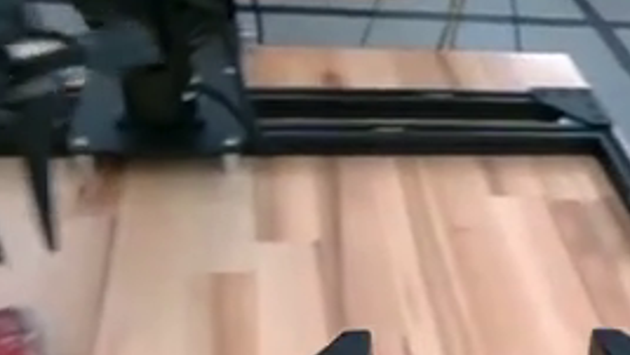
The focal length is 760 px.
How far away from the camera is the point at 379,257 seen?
0.535 metres

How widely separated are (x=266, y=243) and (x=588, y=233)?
24.4 centimetres

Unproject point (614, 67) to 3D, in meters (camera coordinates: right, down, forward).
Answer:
(1.036, -0.382, 2.526)

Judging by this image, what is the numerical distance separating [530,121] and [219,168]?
0.893 feet

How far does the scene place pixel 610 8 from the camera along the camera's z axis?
2916 mm

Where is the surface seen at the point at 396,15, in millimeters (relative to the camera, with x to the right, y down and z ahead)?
(283, -543, 2583)

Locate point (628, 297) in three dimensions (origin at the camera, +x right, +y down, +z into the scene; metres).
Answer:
(0.222, 0.084, 0.507)

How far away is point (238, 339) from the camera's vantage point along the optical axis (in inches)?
18.57

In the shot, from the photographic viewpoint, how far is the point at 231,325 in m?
0.480

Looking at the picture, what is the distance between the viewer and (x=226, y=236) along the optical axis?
0.547m

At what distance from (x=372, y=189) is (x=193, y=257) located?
15.1cm

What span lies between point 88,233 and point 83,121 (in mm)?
111

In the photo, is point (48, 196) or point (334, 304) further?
point (334, 304)

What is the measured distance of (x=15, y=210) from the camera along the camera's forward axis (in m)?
0.563

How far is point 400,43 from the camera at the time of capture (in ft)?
7.964

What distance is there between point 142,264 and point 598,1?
2.859 m

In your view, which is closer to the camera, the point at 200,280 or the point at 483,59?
the point at 200,280

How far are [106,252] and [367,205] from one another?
0.618 ft

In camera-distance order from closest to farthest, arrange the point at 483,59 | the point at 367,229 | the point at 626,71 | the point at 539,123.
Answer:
the point at 367,229 < the point at 539,123 < the point at 483,59 < the point at 626,71

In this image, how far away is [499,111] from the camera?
0.672m

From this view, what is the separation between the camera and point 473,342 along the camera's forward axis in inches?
18.60

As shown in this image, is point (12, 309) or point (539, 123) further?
point (539, 123)

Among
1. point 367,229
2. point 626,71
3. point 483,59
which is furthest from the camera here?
point 626,71
